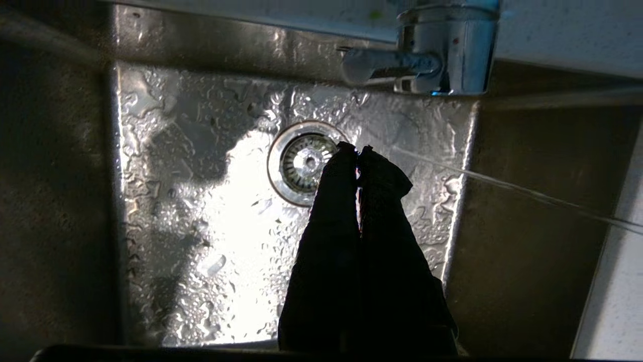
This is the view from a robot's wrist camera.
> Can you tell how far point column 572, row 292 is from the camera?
0.348 metres
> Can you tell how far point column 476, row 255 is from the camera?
0.473 metres
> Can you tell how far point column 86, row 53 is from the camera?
0.312 metres
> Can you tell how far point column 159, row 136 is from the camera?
0.390 metres
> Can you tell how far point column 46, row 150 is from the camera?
0.288 metres
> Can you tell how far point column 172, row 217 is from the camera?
0.417 metres
